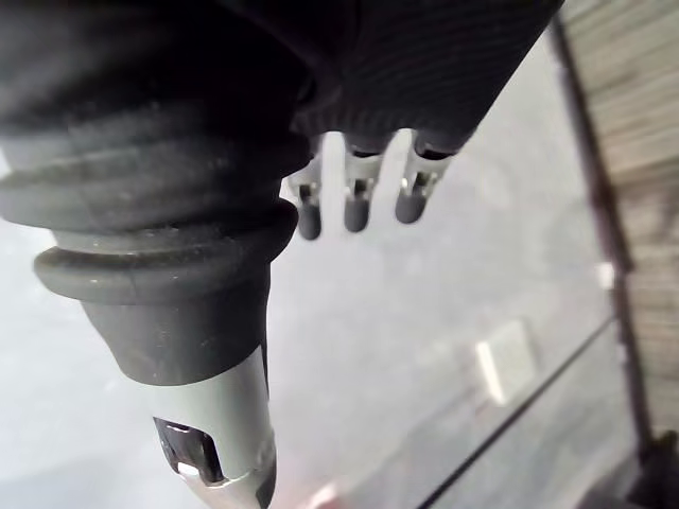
what is the distance from camera to the spot at pixel (584, 90) minus the distance to the spot at pixel (201, 183)
Options: 46 centimetres | 157 centimetres | 85 centimetres
46 centimetres

What is the distance between the camera and the spot at pixel (351, 103)?
Options: 8 centimetres | 13 centimetres
8 centimetres

What is the distance between the camera and the spot at pixel (516, 56)?
Options: 3 centimetres | 30 centimetres | 7 centimetres | 15 centimetres
7 centimetres

What depth would a depth sensor at the camera report for the spot at pixel (649, 143)?
Options: 47 centimetres | 86 centimetres
47 centimetres

camera to the spot at pixel (260, 390) distance pls
Options: 12 centimetres | 4 centimetres | 7 centimetres | 3 centimetres
7 centimetres

Please tell me the depth of the spot at pixel (207, 370) as seen from the camera.
Options: 23 centimetres | 6 centimetres | 12 centimetres | 3 centimetres
6 centimetres

distance the spot at pixel (649, 143) and the spot at pixel (584, 90)
Options: 13 centimetres | 24 centimetres | 44 centimetres
13 centimetres

